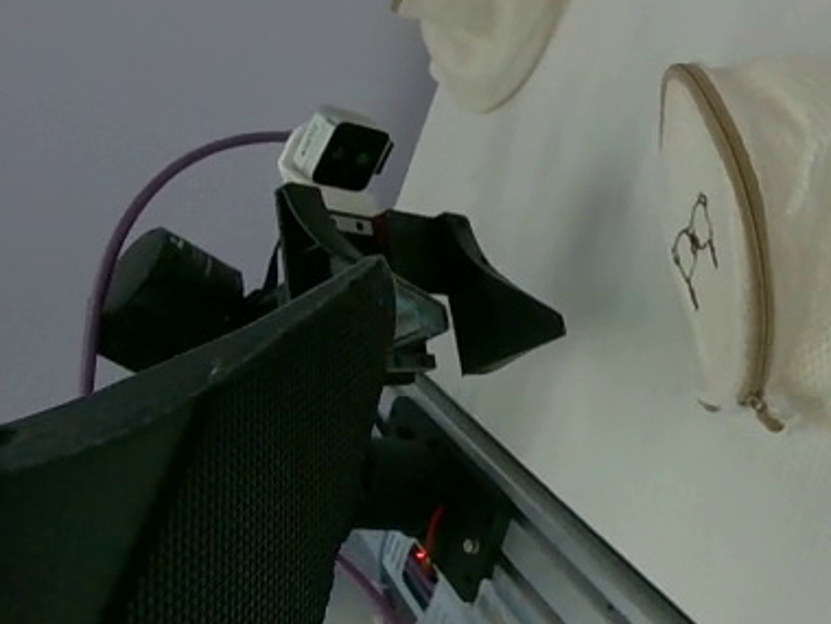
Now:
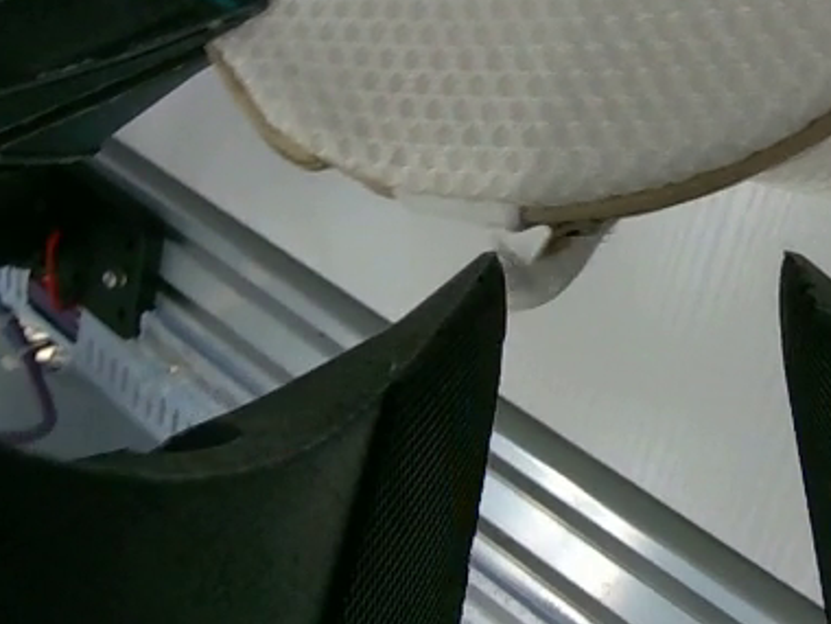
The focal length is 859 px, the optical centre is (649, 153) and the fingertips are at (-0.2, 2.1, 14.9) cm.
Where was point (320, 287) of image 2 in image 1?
[615, 563]
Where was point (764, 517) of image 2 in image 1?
out of view
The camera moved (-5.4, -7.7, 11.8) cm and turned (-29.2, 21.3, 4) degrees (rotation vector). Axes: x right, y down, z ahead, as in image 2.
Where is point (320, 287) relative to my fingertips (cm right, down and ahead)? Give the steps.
In image 1: (615, 563)
Lens distortion: small
Without the rotation = (615, 563) rotated by (29.2, -21.3, -4) degrees = (303, 119)
Parallax in y = 119 − 287 = -168 px
Pixels from centre = 119 − 153 = -34 px
Depth = (focal length × move down − pixels from centre × move ahead) ÷ parallax = (859 × (-7.7) − (-34) × 11.8) ÷ (-168) = (-6614.3 − (-401.2)) ÷ (-168) = -6213.1 ÷ (-168) = 37.0 cm
Right of the camera = (x − centre x) × depth ÷ focal length = (320 − 649) × 37.0 ÷ 859 = -14.2 cm
Down from the camera = (y − centre y) × depth ÷ focal length = (287 − 153) × 37.0 ÷ 859 = 5.8 cm
From the fingertips = (right, down, depth) − fingertips = (-14.2, 5.8, 37.0) − (-0.2, 2.1, 14.9) = (-14.0, 3.7, 22.1) cm
Between the fingers? no
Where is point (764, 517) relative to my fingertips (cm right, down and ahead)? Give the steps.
In image 1: out of view, so can't triangulate
Depth by eye ≈ 28.3 cm
Right of the camera = (x − centre x) × depth ÷ focal length = (764 − 649) × 28.3 ÷ 859 = 3.8 cm
Down from the camera = (y − centre y) × depth ÷ focal length = (517 − 153) × 28.3 ÷ 859 = 12.0 cm
From the fingertips = (right, down, depth) − fingertips = (3.8, 12.0, 28.3) − (-0.2, 2.1, 14.9) = (4.0, 9.9, 13.4) cm
Between the fingers? no
